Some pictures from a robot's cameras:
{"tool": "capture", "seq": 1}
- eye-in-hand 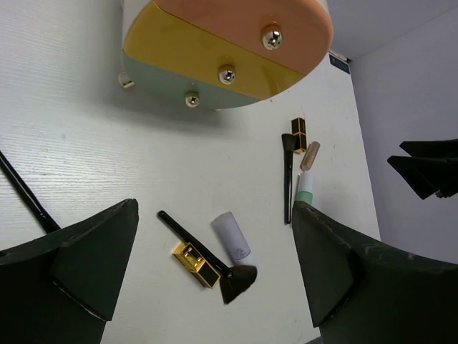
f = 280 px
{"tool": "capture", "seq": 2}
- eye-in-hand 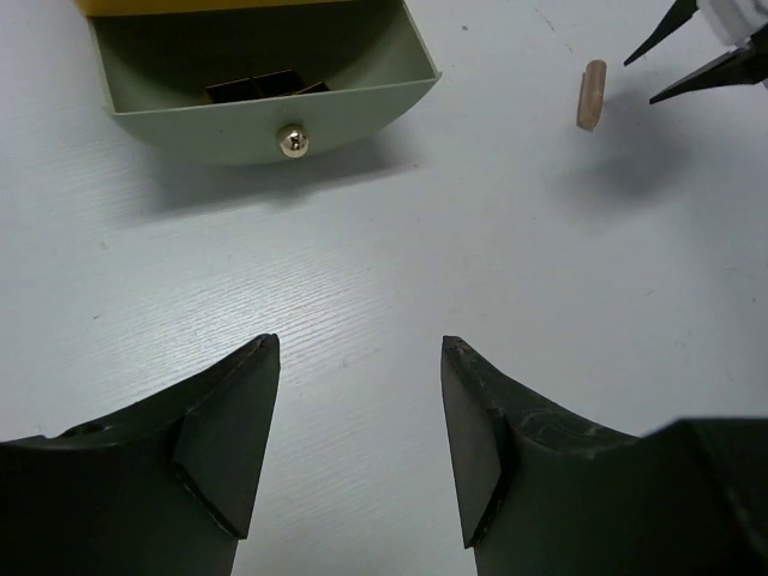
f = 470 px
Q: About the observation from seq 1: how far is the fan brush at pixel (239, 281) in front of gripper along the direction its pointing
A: 0.066 meters
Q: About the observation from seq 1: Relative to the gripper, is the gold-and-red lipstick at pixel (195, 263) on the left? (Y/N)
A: Y
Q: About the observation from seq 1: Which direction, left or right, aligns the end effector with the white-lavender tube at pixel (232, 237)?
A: Right
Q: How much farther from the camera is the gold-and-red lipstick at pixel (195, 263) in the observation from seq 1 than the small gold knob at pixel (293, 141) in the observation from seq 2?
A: 0.075 meters
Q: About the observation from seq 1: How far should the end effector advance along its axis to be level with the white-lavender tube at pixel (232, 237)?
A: 0.118 meters
